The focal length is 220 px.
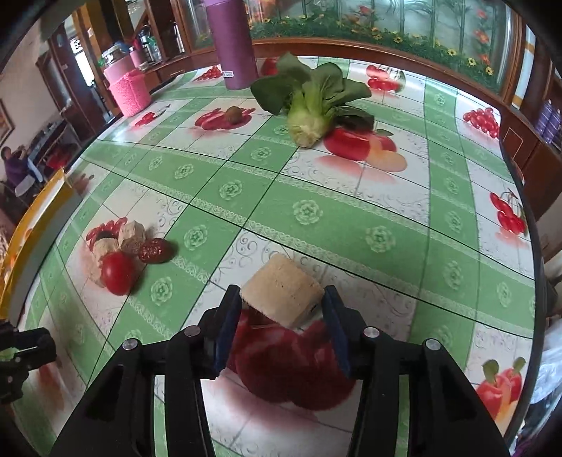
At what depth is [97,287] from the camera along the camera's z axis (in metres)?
0.14

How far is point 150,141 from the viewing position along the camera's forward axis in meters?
0.26

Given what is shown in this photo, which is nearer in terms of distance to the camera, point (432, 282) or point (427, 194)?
point (432, 282)

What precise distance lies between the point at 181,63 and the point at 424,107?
143.2cm

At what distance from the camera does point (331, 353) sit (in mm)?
110

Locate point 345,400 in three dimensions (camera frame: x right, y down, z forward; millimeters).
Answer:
(38, 96, 93)

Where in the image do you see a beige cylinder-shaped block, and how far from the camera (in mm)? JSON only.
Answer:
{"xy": [283, 290], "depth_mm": 108}

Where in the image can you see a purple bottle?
(234,42)

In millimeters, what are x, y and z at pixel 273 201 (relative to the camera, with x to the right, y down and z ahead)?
(-4, -26, 170)

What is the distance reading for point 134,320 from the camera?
12.8 cm

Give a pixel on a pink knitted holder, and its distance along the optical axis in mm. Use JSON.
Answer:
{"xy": [130, 93], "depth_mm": 306}

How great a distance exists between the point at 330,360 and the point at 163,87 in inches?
26.67

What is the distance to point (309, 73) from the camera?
0.571ft

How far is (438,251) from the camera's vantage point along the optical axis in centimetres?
13.2

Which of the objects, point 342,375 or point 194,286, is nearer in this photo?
point 342,375

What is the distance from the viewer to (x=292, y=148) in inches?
8.02

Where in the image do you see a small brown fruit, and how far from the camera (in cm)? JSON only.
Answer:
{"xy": [233, 114], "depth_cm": 23.0}

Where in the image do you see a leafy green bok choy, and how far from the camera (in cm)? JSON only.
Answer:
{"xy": [309, 105], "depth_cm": 18.2}

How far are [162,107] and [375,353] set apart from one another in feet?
1.60

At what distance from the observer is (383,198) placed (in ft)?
0.53

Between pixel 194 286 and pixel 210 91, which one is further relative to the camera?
pixel 210 91

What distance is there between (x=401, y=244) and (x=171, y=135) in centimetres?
30.2
